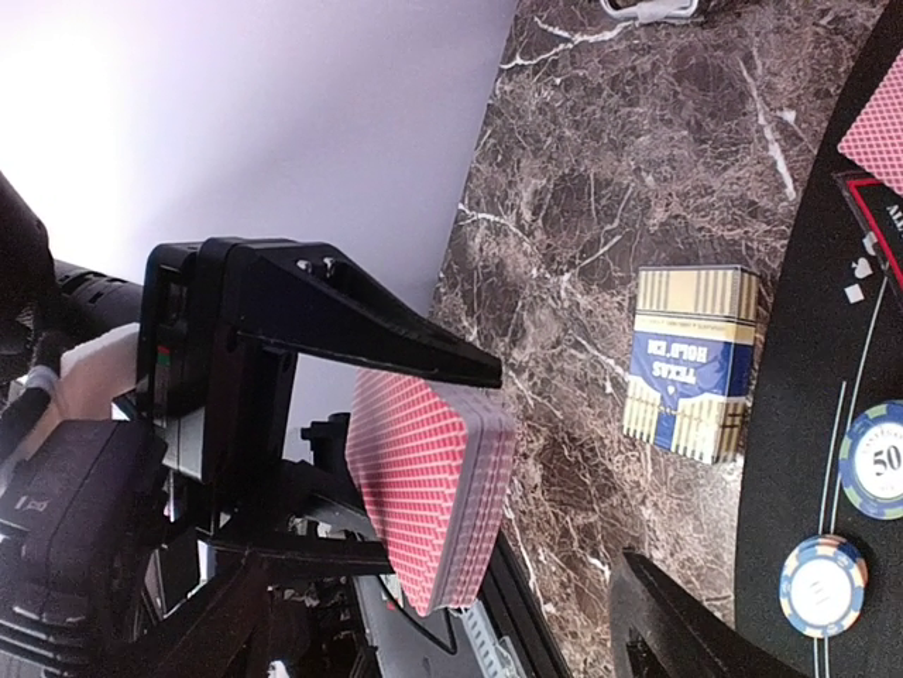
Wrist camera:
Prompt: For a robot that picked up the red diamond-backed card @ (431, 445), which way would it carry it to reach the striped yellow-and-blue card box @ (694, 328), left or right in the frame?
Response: right

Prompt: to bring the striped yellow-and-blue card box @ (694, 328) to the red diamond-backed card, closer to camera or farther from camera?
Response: closer

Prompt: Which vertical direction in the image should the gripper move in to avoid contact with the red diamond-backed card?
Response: down

